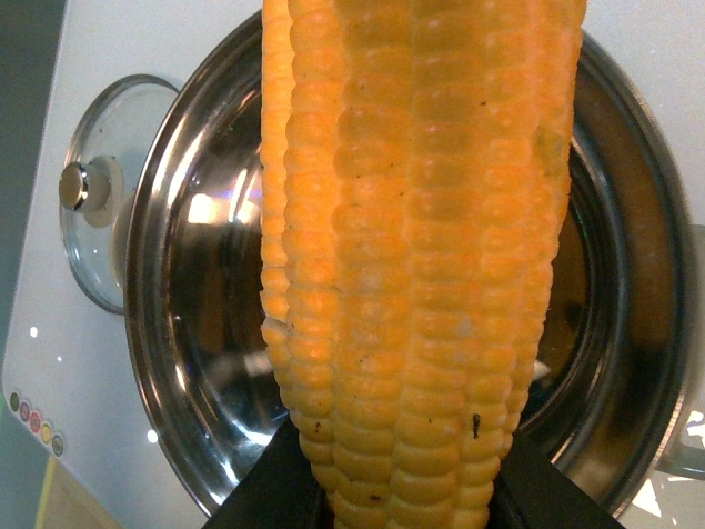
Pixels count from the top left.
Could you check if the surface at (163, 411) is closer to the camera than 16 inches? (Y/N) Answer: Y.
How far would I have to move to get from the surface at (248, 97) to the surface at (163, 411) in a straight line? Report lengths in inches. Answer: 6.5
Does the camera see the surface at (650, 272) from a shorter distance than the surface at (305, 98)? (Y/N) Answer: N.
